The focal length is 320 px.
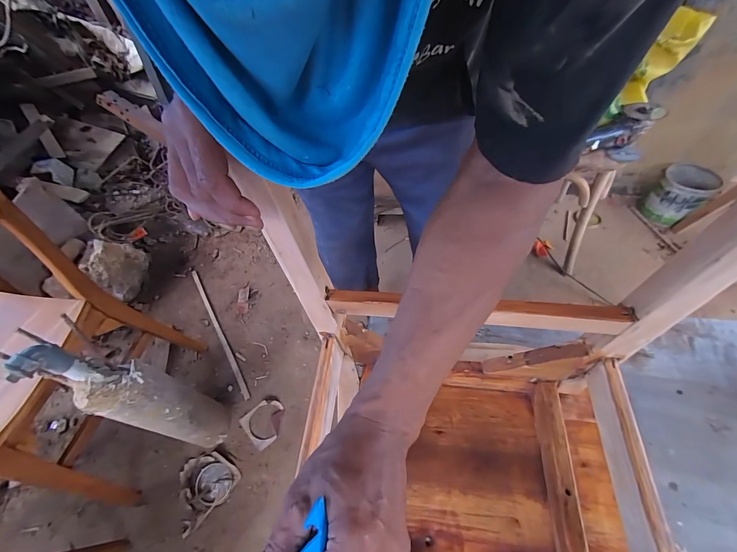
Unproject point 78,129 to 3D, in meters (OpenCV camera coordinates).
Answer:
(-1.378, -0.693, 1.539)

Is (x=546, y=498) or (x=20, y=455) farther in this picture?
(x=20, y=455)

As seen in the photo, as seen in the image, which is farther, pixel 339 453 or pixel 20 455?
pixel 20 455

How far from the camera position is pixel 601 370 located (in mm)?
418

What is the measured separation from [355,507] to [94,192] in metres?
1.753

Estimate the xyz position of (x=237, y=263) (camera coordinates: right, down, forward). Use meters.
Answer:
(-0.552, -0.051, 1.372)

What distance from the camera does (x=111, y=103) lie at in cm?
131.4

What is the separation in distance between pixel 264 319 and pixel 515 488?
96.8 centimetres

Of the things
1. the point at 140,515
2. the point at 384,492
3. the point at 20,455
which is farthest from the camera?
the point at 140,515

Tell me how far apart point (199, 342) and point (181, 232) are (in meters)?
0.623

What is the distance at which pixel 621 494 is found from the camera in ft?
1.189

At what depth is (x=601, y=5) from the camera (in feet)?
0.532

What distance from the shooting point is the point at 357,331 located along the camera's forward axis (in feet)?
1.570

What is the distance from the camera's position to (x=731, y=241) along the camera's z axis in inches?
10.70

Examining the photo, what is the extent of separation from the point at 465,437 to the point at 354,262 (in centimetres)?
41.4

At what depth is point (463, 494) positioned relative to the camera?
44.8 cm

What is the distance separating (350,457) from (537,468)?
38.2cm

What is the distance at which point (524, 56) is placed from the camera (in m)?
0.190

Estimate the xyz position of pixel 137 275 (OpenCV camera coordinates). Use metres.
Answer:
(-0.895, -0.003, 1.255)

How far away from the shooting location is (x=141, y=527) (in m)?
0.872

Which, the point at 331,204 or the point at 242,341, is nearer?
the point at 331,204

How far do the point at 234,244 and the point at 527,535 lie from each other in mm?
1383

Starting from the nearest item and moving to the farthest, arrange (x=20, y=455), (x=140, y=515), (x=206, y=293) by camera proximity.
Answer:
1. (x=20, y=455)
2. (x=140, y=515)
3. (x=206, y=293)
